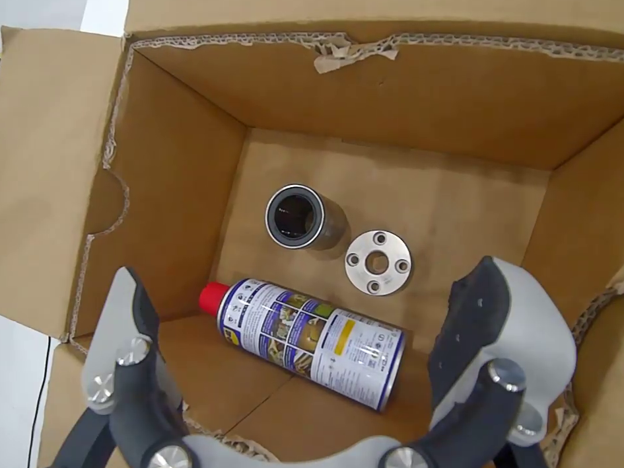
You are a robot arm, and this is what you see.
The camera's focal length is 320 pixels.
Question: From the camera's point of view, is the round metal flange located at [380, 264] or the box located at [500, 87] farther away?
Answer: the round metal flange

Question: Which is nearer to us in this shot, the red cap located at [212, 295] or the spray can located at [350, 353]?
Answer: the spray can

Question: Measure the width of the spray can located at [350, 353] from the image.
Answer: 63 millimetres

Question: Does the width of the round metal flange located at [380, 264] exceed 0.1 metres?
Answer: no

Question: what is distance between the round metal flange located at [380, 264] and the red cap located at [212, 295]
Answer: 161 millimetres

